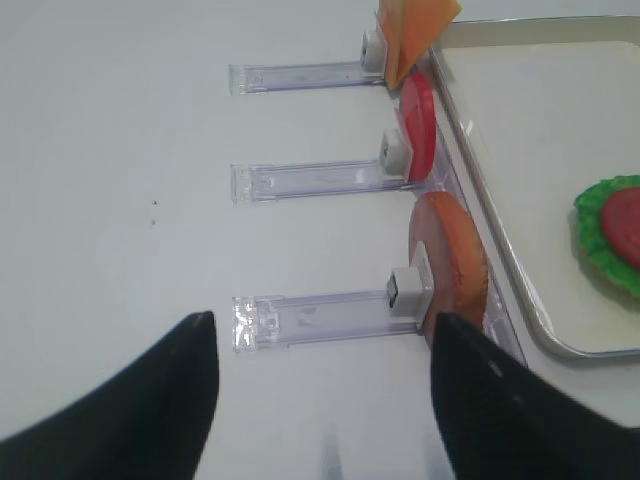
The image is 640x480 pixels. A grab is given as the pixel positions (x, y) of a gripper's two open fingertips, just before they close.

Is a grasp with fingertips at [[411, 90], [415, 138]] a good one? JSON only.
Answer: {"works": false, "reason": "finger_hits_object"}

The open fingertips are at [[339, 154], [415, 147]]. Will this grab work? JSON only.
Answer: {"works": false, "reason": "finger_hits_object"}

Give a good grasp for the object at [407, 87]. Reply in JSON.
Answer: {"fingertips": [[395, 126], [438, 123]]}

